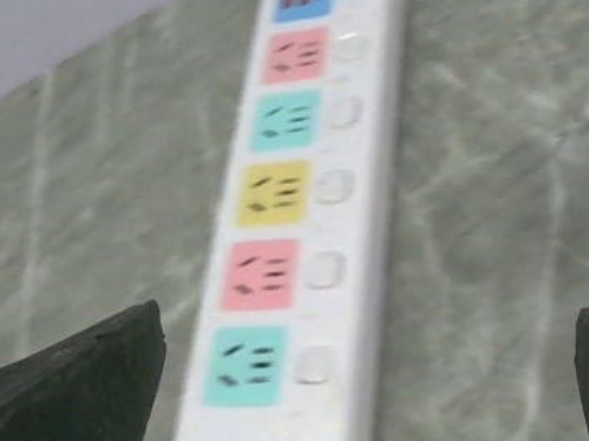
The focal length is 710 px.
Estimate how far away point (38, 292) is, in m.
0.39
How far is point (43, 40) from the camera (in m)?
0.46
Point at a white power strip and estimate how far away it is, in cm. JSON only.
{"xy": [274, 425], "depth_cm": 28.5}
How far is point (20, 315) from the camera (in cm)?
38.6
